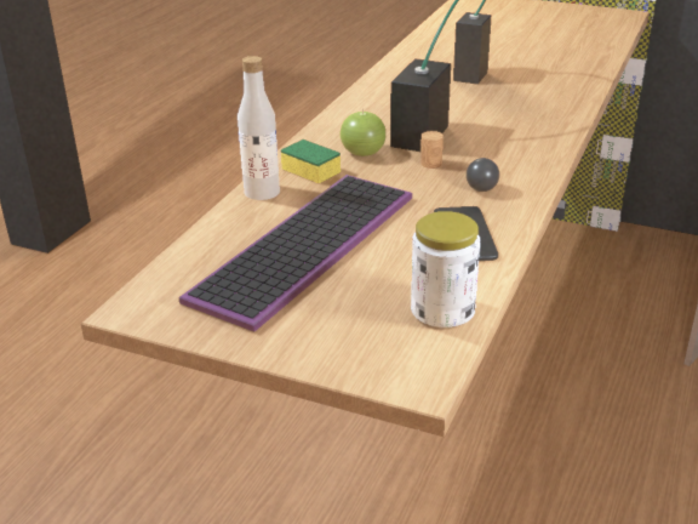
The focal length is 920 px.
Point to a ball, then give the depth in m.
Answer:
(482,175), 1.513 m

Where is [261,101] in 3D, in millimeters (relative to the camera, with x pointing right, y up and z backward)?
(-139, 253, -1461)

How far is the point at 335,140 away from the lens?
173.5 centimetres

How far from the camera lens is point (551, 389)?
2111 mm

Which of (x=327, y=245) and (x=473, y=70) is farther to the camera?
(x=473, y=70)

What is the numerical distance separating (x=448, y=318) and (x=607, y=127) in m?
1.55

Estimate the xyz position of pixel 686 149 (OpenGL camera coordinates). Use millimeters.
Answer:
(948, 315, -2571)

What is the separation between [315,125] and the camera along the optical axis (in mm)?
1793

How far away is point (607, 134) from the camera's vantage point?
2.58m

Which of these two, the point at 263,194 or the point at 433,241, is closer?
the point at 433,241

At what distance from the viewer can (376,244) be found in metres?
1.41

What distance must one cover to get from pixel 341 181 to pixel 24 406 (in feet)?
3.33

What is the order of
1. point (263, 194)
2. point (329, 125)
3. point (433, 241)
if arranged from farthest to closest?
point (329, 125) > point (263, 194) > point (433, 241)

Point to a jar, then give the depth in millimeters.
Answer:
(445, 269), 1169 millimeters

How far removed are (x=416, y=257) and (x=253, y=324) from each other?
23.2 centimetres

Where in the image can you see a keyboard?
[295,252]

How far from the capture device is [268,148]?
149.5cm

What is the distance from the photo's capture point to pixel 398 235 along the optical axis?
143.1 cm

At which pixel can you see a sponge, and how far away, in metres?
(310, 160), 1.573 metres

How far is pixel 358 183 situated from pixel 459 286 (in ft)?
1.36

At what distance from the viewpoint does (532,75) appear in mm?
2002
